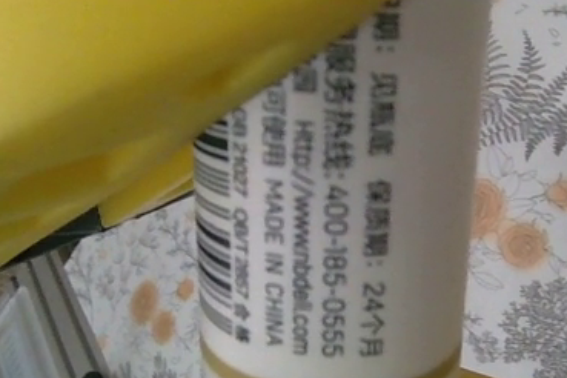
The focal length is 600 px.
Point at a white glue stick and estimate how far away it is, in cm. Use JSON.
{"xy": [335, 180], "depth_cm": 4.1}
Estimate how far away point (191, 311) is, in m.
0.513
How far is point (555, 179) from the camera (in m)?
0.368
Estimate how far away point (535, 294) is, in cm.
35.2
